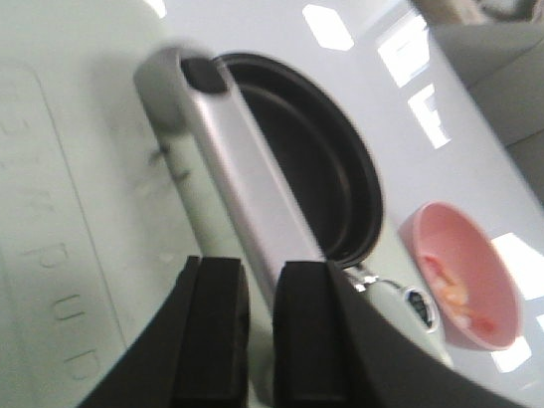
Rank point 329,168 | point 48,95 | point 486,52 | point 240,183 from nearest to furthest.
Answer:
1. point 240,183
2. point 48,95
3. point 329,168
4. point 486,52

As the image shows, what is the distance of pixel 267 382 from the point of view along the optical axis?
161mm

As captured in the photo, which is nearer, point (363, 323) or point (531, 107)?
point (363, 323)

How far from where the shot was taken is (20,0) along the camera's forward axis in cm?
19.1

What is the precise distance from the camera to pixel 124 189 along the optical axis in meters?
0.18

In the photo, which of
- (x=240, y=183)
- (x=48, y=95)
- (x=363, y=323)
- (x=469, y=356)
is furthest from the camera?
(x=469, y=356)

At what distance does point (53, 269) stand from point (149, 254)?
0.03 meters

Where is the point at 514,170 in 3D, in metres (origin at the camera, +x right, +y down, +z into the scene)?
(0.377, -0.052, 0.762)

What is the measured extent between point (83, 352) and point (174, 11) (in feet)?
1.15

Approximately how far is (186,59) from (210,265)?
98 millimetres

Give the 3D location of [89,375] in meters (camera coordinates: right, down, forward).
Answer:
(-0.056, 0.052, 0.153)

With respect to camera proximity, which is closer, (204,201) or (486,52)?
(204,201)

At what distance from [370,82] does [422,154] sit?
0.363 feet

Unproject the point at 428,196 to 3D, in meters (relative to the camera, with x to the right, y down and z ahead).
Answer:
(0.179, -0.009, 0.563)

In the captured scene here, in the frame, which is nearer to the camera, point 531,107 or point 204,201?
point 204,201

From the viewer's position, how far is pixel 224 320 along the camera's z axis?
0.291 ft

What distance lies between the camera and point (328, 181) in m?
0.37

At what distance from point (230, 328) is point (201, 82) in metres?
0.11

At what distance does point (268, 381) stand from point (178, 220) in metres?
0.07

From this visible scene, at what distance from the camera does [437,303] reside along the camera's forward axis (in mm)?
385

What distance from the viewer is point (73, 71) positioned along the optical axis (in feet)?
0.62

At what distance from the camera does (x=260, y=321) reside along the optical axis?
16.3cm

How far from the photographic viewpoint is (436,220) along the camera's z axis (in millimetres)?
465
